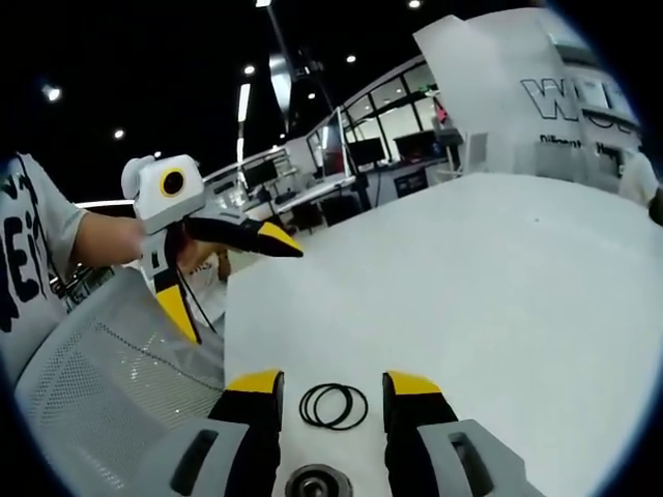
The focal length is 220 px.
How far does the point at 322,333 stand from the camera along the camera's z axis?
0.806ft

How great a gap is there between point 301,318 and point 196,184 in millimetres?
210

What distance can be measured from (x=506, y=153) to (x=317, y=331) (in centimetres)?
246.7

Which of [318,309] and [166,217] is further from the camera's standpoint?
[318,309]

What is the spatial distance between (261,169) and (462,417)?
11.558 feet

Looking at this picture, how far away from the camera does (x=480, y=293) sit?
21.3 cm

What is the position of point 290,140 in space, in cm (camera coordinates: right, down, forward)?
(-94.5, -274.7, 424.4)

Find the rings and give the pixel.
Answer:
(333, 406)

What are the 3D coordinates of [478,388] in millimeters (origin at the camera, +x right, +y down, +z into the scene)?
(112, 97, 122)

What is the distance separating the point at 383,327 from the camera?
225 millimetres

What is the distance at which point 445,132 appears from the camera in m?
1.75

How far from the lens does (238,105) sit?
217.5 centimetres

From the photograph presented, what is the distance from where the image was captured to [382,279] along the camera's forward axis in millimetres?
312

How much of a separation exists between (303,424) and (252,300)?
0.27 meters

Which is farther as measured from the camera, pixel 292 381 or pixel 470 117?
pixel 470 117

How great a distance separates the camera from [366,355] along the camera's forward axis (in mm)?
198

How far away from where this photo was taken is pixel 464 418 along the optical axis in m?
0.11

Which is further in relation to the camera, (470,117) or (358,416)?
(470,117)

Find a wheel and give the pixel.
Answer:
[317, 481]
